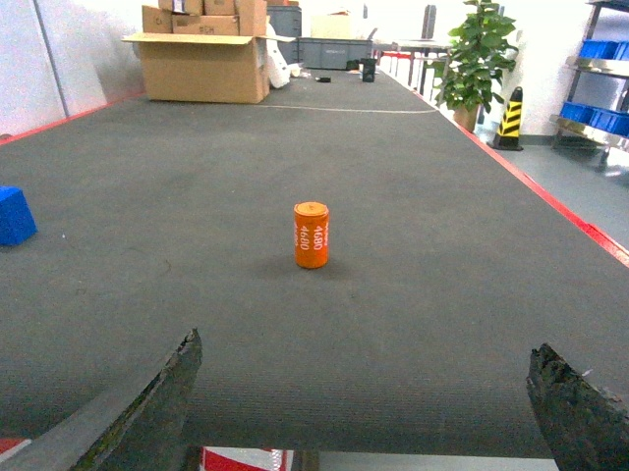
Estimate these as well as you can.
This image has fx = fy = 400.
Taken left-right from the claw, the long dark-grey conveyor belt is located 59 millimeters to the right.
As shown by the wrist cam, the gripper reaches the long dark-grey conveyor belt in aim by moving down.
The along-axis distance from the fingertips to the long dark-grey conveyor belt works out to 222 millimeters.
